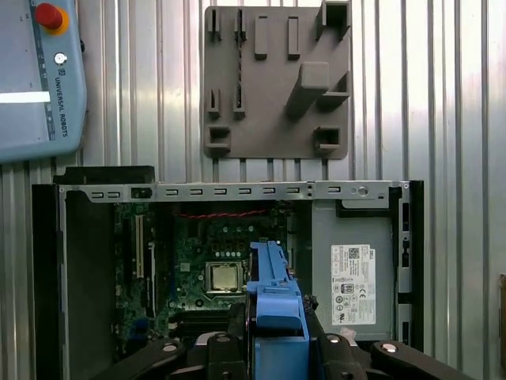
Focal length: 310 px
Measured along its longest side, the white sticker is about 0.078 metres.
For the white sticker, the width is 0.042 metres.
The range from the camera to the white sticker is 0.300 metres.
The camera is separated from the red button by 0.391 metres.
